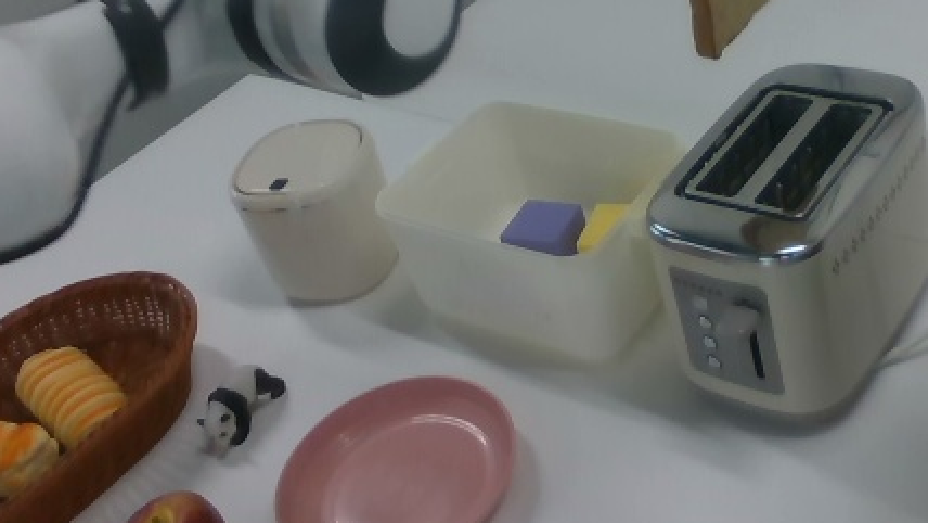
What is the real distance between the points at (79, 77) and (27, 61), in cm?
9.7
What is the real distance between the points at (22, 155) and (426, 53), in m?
0.22
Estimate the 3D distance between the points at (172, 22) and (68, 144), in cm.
16.2
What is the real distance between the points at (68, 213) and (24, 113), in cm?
5.8
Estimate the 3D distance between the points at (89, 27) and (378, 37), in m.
0.15
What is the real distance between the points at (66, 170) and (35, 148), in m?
0.02
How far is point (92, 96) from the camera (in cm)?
69.1
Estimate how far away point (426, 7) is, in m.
0.70
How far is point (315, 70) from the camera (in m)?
0.71
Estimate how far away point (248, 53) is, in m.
0.75
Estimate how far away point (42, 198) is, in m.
0.57
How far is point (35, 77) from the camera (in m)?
0.58
